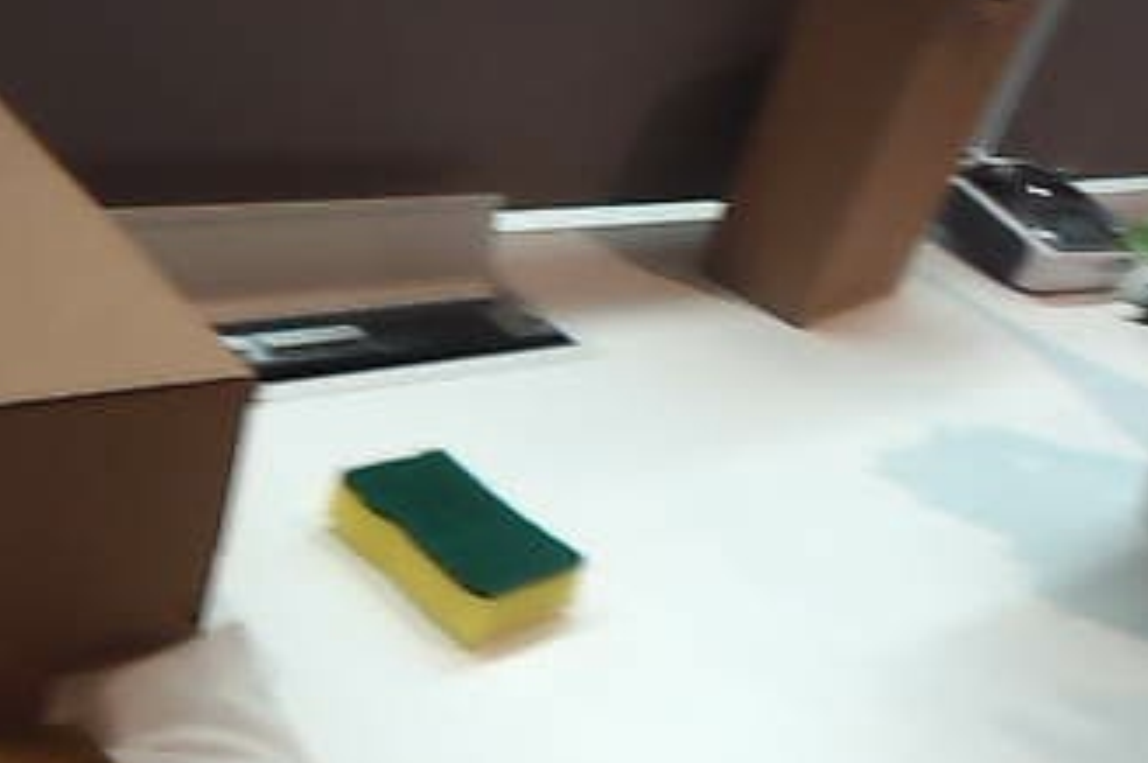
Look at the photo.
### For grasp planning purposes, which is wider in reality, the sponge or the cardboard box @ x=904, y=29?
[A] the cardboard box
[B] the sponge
[A]

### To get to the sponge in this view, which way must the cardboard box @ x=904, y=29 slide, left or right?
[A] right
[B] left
[B]

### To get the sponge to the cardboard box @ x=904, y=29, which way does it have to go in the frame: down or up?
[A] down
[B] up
[B]

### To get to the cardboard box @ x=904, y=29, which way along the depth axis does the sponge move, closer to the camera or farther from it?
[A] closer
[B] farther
[B]

